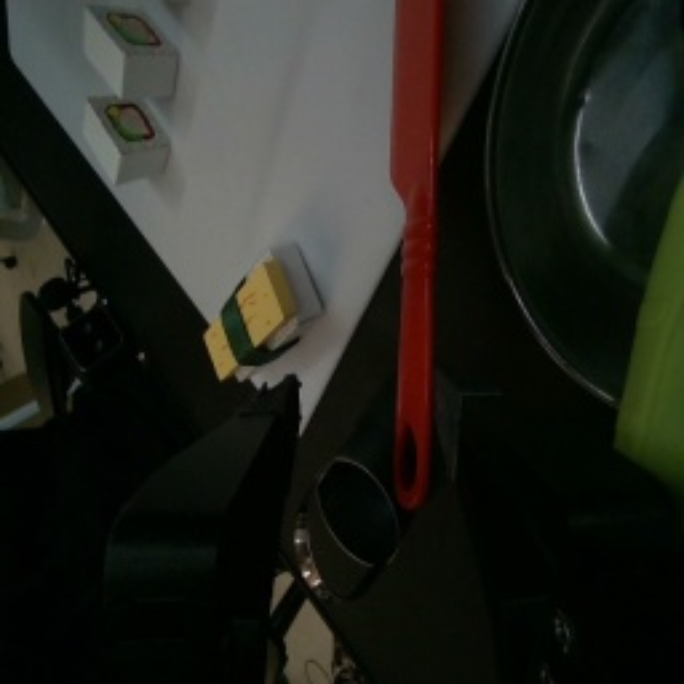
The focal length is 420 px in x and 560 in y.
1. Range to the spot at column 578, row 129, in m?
I'd say 0.143 meters.
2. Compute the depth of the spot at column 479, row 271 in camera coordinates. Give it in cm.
It's 18.2 centimeters away.
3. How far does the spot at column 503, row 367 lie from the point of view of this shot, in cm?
Somewhere near 18.8 centimeters.
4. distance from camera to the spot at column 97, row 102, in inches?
Close to 10.4 inches.
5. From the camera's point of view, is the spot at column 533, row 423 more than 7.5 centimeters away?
Yes.
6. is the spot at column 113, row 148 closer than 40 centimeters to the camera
Yes.
